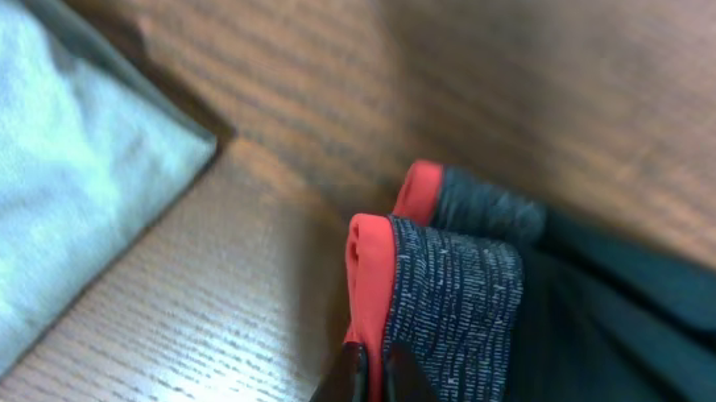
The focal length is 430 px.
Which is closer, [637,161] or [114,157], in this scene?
[114,157]

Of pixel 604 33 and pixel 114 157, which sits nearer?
pixel 114 157

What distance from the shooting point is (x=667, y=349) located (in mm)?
153

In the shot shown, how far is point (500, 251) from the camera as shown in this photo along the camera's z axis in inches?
5.00

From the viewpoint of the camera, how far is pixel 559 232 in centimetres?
15.7

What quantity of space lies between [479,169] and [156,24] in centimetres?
13.1

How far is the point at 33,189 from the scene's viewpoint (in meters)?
0.12

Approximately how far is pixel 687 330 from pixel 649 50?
0.364 feet

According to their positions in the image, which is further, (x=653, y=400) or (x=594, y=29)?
(x=594, y=29)

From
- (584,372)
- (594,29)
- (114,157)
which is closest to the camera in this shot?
(114,157)

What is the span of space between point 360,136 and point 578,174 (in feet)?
0.28

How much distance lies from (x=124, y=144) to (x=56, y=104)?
19 millimetres

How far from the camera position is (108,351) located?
14.5cm

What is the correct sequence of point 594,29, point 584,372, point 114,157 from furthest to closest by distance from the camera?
1. point 594,29
2. point 584,372
3. point 114,157

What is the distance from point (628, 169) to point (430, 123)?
8.0 cm

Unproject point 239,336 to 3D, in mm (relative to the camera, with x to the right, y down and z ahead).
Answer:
(-41, 47, 148)

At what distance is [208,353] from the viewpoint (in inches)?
5.77

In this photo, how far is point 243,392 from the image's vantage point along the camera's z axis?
5.75 inches

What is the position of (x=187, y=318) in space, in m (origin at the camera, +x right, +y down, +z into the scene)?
(-0.059, 0.041, 0.148)

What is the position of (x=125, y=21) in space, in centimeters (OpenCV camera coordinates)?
(-8.5, -6.5, 15.9)

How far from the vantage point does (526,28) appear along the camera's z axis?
0.17 m

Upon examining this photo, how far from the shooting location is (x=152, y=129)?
0.423ft

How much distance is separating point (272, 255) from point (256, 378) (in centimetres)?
4.3
